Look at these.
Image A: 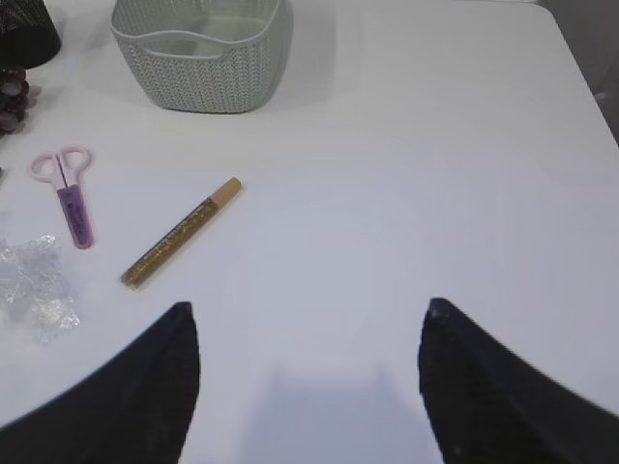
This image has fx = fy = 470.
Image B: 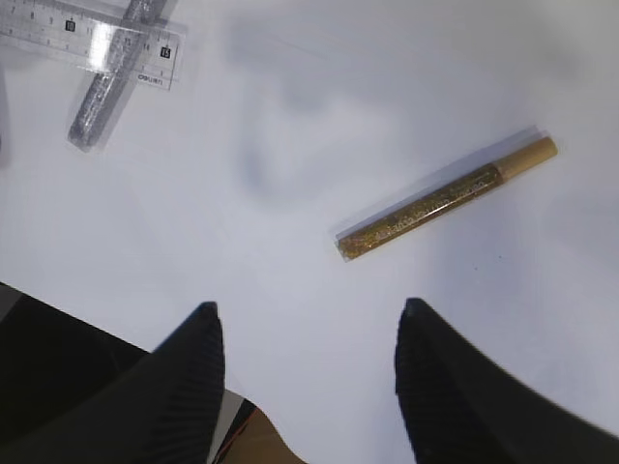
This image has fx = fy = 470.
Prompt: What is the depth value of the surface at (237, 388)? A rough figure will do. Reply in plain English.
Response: Its depth is about 31 centimetres.

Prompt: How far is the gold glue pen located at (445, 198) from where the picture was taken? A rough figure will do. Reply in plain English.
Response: About 26 centimetres from the camera.

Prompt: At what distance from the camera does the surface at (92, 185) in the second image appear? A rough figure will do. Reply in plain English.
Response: It's about 28 centimetres away.

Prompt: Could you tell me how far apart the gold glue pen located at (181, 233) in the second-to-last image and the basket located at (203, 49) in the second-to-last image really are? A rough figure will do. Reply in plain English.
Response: 16 centimetres

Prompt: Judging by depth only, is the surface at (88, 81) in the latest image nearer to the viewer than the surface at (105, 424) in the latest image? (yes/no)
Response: No

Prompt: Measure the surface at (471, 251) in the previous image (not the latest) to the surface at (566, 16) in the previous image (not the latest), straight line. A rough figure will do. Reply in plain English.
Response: I get 48 centimetres.

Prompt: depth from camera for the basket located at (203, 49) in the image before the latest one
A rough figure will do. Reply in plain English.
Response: I'd estimate 42 centimetres.

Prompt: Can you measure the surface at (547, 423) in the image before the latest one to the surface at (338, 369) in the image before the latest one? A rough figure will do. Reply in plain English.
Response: Roughly 28 centimetres.

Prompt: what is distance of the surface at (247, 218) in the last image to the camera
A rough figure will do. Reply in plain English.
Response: 28 centimetres from the camera.

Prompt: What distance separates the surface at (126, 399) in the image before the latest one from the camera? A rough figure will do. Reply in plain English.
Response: Looks like 8 centimetres.

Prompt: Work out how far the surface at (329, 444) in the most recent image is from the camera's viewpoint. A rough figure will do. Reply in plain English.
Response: Roughly 32 centimetres.

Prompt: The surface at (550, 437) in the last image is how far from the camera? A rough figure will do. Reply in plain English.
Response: I'd estimate 6 centimetres.

